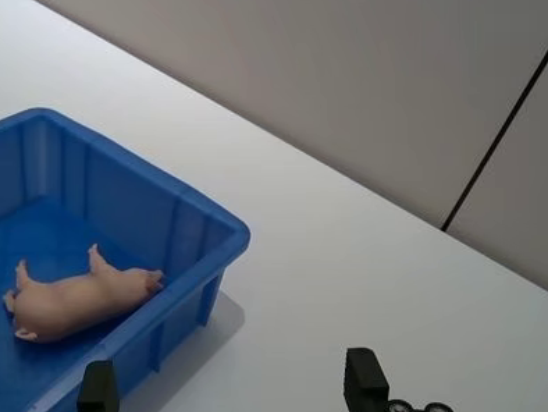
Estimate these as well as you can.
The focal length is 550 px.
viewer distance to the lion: not found
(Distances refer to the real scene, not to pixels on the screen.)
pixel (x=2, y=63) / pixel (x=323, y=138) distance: 32.8cm
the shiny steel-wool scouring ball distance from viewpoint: no shiny steel-wool scouring ball in this image
